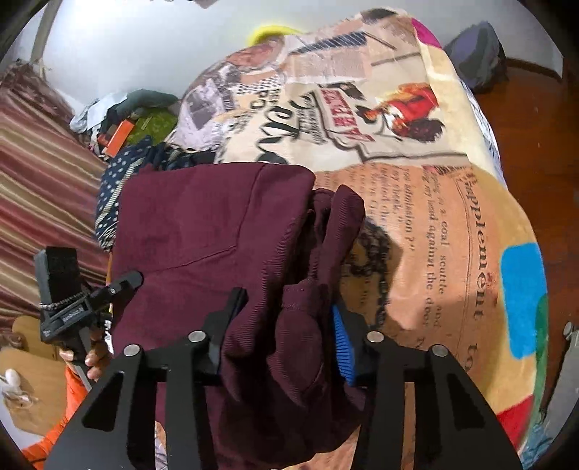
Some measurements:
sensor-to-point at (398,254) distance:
6 inches
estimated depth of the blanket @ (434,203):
6 inches
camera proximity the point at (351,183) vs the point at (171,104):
The point at (351,183)
